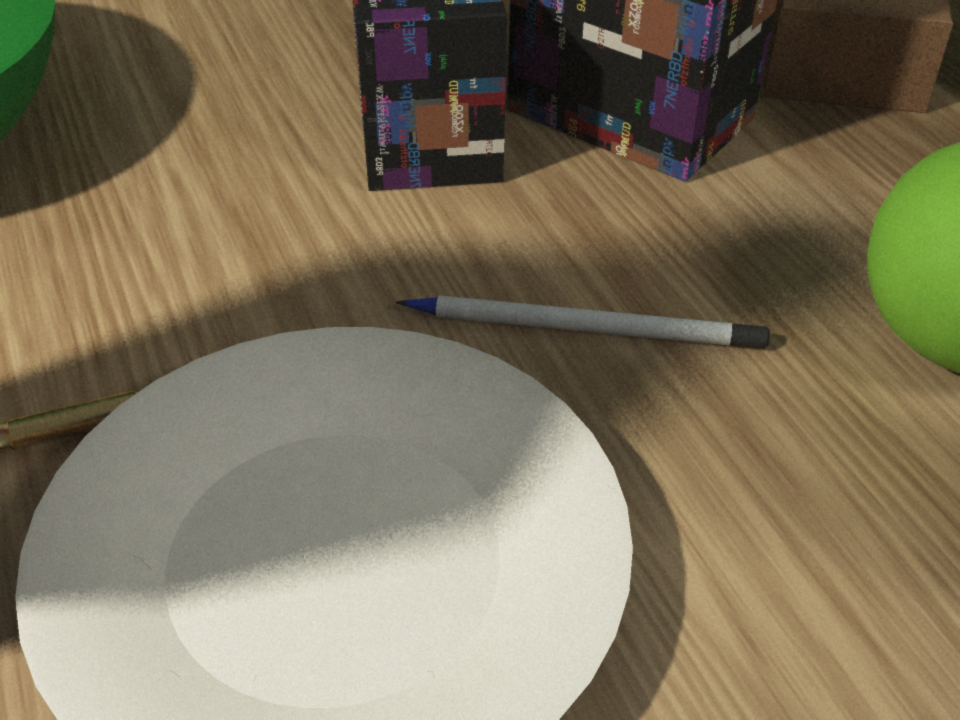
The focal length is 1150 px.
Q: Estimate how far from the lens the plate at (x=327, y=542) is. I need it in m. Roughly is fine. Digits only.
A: 0.35
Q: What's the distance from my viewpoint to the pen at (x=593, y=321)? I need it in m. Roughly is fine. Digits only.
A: 0.42
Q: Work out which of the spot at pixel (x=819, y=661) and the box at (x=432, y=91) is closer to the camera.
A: spot at pixel (x=819, y=661)
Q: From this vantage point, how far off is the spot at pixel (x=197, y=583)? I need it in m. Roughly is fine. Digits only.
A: 0.34
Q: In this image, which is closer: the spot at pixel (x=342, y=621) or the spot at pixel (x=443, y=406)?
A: spot at pixel (x=342, y=621)
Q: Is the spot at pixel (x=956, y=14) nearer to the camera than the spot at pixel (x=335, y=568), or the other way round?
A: spot at pixel (x=335, y=568)
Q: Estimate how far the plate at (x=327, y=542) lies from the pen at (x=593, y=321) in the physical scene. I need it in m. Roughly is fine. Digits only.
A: 0.13
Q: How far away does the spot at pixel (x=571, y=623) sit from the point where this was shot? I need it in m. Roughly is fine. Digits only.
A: 0.32
